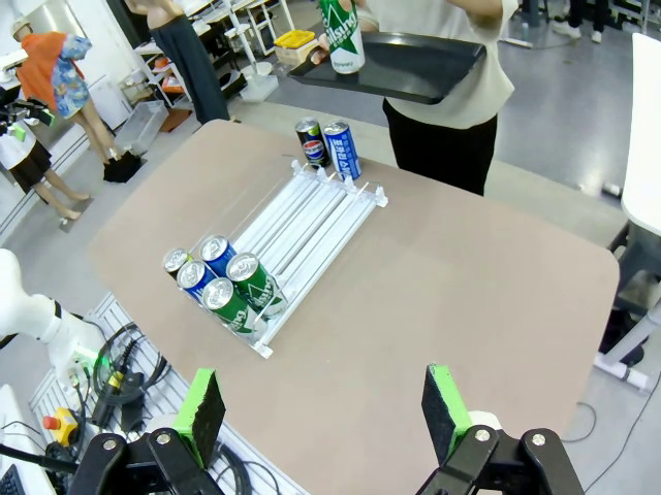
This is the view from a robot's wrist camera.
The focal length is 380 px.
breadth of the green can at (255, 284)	0.05 meters.
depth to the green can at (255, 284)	0.55 meters.
